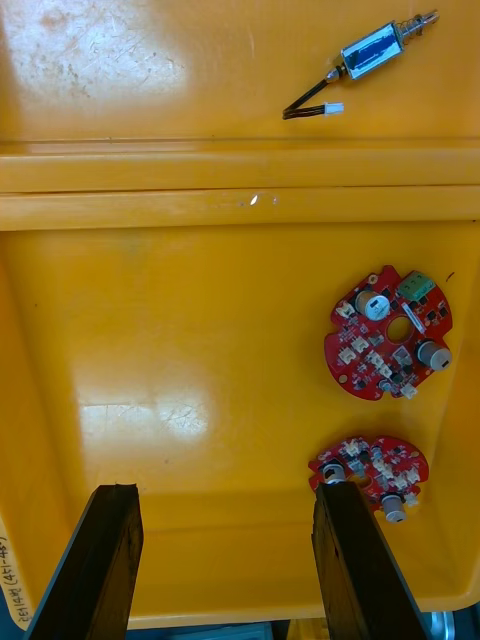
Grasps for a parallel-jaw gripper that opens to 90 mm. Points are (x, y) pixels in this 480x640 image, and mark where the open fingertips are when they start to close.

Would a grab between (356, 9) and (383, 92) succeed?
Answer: Yes

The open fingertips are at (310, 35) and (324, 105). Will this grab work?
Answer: No

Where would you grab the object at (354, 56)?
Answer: [[342, 23], [367, 97]]

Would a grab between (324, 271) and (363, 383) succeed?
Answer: No

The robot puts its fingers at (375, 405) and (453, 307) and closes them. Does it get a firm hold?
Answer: Yes

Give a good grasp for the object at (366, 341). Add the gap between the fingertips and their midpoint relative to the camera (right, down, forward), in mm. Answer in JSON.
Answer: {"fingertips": [[330, 388], [362, 266]], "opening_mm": 90, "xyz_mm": [76, 14, 260]}

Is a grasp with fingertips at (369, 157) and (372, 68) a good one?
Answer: No

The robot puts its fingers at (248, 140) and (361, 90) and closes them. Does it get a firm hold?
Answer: Yes

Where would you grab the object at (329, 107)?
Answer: [[302, 142], [305, 86]]

